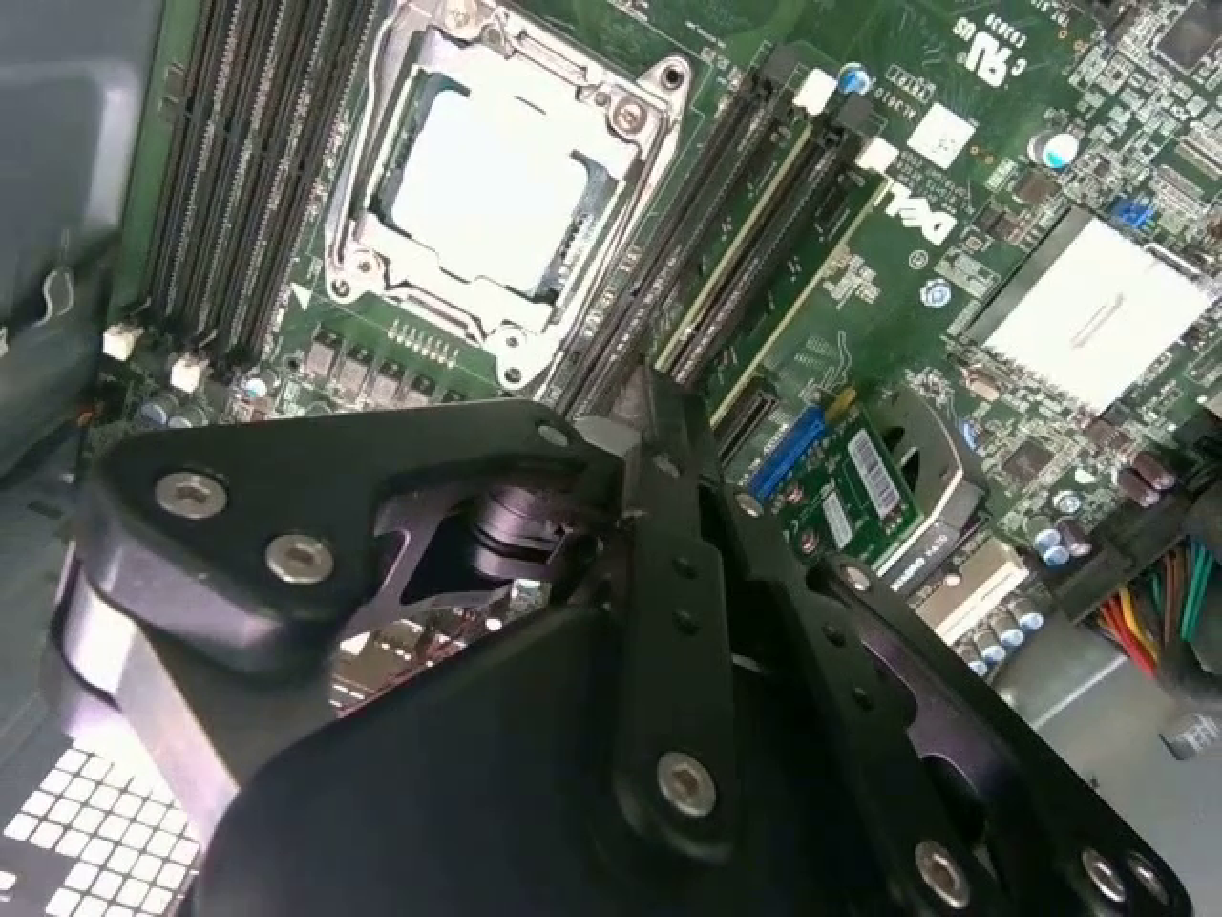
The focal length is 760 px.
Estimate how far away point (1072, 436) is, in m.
0.232
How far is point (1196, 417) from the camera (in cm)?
22.5
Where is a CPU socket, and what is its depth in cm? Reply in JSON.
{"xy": [506, 161], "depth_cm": 19.4}
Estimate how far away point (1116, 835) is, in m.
0.088
